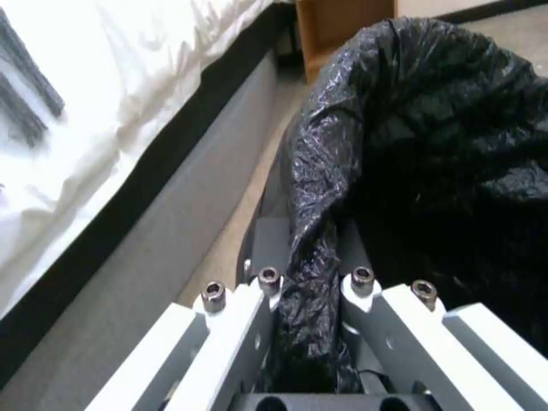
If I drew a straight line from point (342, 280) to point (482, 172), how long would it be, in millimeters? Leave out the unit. 131
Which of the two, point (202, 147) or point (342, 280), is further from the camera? point (202, 147)
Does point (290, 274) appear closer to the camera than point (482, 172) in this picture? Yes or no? Yes.
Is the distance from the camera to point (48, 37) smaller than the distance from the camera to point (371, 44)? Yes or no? No.
